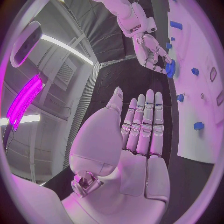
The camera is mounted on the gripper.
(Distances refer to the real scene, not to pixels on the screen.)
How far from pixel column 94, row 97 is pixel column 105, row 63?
0.736 meters
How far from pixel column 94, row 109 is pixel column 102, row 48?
0.975 meters
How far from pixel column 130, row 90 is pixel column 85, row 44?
2.498 meters
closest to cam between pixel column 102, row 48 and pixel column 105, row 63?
pixel column 102, row 48
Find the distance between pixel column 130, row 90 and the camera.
0.824 meters
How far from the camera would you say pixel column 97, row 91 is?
1.138 meters
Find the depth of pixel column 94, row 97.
1.129 meters
